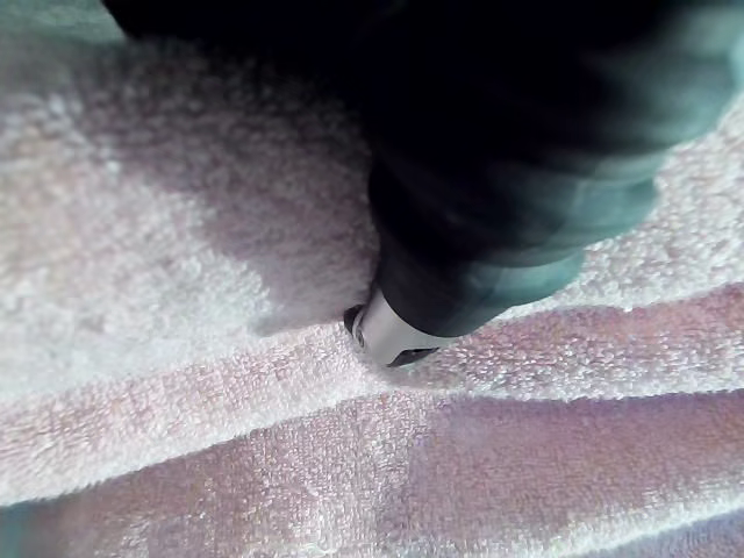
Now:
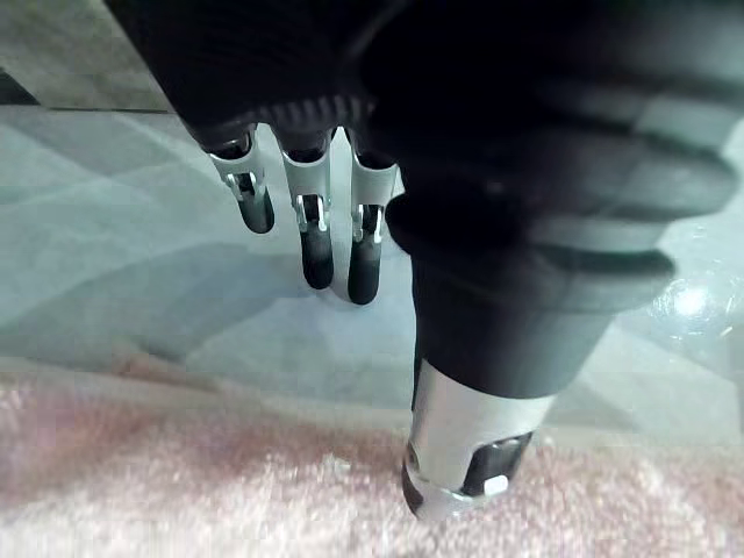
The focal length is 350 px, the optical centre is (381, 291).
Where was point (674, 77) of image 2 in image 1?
on the gripper
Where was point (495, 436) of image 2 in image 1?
moved
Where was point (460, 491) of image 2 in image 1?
moved
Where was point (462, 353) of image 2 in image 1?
on the gripper
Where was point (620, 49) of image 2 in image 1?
on the gripper
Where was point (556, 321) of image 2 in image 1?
moved
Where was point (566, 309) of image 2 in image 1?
moved
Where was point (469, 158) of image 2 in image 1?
on the gripper
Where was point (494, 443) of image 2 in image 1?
moved
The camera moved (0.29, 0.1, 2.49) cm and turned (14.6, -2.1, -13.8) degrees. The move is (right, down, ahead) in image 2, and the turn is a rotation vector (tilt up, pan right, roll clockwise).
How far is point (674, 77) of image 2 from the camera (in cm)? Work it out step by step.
In image 1: it moves with the camera, so can't triangulate
Depth by eye ≈ 4.2 cm
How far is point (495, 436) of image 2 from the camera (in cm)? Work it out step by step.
In image 1: it moved, so can't triangulate
Depth by eye ≈ 6.8 cm
